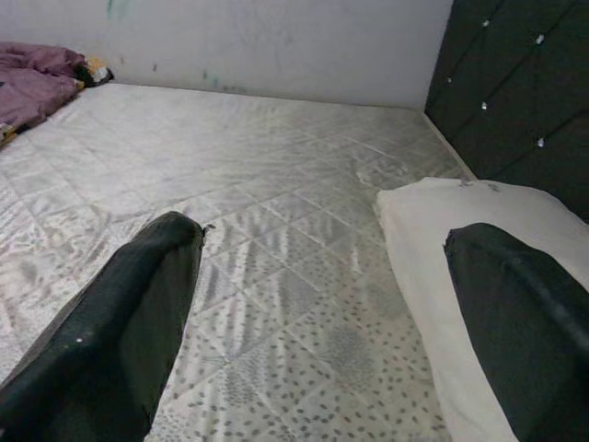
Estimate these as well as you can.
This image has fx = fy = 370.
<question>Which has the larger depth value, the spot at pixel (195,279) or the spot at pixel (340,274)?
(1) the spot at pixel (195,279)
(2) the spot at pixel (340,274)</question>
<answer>(2) the spot at pixel (340,274)</answer>
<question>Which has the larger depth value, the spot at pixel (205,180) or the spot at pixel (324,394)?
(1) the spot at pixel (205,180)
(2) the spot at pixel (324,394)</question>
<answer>(1) the spot at pixel (205,180)</answer>
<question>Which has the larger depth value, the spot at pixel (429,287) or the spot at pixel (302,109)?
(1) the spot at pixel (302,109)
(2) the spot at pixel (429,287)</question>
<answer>(1) the spot at pixel (302,109)</answer>
